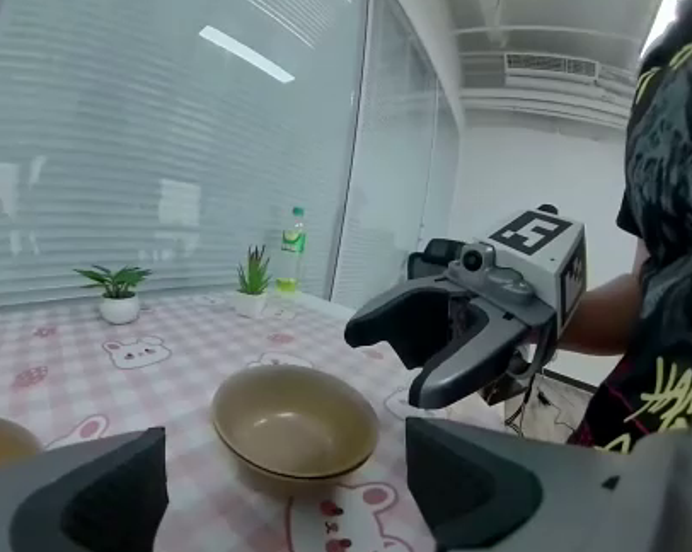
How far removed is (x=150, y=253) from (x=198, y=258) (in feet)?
0.39

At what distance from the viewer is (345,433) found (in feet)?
0.62

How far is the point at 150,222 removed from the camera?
1.411 ft

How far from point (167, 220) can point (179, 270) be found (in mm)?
119

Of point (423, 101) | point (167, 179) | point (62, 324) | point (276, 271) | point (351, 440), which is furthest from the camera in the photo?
point (423, 101)

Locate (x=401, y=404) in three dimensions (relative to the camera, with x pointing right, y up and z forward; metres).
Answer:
(0.072, -0.153, 0.295)

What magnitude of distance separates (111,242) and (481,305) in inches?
22.89

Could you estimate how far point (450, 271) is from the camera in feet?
0.78

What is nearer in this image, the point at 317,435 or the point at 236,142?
the point at 317,435

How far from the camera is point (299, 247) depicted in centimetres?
71.5

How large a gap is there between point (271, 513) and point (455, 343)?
0.16m

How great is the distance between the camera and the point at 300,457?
0.563 ft

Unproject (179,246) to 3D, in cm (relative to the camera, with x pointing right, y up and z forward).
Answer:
(-36.8, 7.4, 49.9)

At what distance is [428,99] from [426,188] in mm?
639

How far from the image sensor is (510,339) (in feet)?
0.52

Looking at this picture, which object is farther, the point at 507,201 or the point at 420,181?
the point at 507,201

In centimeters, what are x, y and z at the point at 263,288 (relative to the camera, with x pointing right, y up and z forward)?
(-15.9, -2.4, 48.1)

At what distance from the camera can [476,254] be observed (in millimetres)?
212

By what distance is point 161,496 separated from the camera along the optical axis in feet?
0.17

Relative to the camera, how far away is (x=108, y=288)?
27.9 centimetres

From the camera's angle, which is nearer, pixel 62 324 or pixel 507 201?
pixel 62 324

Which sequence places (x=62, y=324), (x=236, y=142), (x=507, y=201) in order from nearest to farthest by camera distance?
(x=62, y=324), (x=236, y=142), (x=507, y=201)

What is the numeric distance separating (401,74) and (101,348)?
1.71 meters
